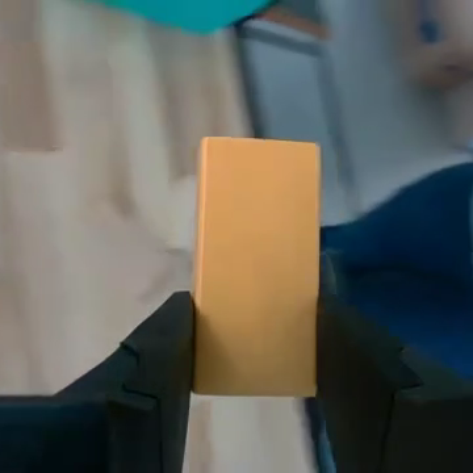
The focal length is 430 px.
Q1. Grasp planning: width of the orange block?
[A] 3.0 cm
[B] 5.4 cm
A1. A

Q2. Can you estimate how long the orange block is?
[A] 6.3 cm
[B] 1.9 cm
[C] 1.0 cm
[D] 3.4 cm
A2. A

